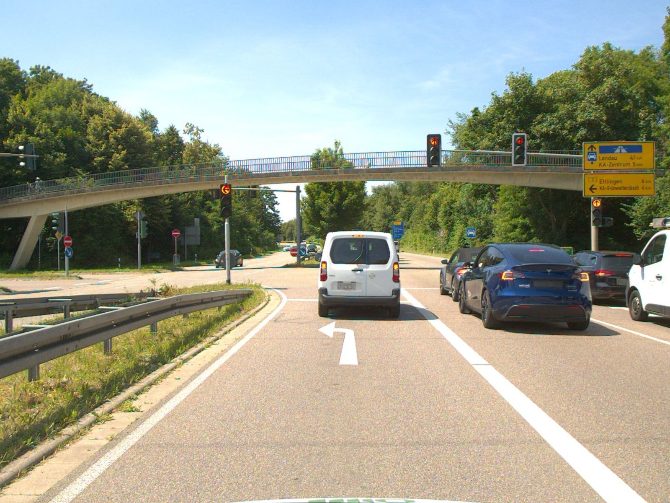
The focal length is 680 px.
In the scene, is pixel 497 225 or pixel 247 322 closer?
pixel 247 322

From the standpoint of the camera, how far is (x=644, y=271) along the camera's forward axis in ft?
47.7

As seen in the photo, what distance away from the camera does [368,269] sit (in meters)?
14.2

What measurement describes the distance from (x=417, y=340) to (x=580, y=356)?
2558 mm

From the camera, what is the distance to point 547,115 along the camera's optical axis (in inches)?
1764

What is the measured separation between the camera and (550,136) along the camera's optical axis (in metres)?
44.6

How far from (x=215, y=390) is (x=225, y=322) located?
17.5ft

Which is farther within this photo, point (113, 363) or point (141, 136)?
point (141, 136)

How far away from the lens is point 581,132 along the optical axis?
43.0m

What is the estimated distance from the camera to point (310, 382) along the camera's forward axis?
7631 millimetres

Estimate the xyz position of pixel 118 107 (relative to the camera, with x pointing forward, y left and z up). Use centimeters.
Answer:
(6812, 2194, 1391)

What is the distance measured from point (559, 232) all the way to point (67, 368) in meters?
44.4

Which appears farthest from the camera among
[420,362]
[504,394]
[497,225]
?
[497,225]

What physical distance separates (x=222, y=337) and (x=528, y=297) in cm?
544

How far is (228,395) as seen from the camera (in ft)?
22.3

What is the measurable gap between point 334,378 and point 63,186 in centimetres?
5651

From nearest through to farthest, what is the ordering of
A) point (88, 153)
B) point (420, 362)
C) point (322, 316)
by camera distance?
point (420, 362) < point (322, 316) < point (88, 153)

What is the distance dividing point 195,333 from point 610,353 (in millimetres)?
6292

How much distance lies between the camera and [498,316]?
12558mm

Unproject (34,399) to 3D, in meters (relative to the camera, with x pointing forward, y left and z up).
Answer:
(6.11, 2.73, -1.28)

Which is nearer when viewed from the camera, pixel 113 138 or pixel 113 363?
pixel 113 363

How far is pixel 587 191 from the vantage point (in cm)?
2987

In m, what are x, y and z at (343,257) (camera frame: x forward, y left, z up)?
(15.90, -0.20, -0.13)
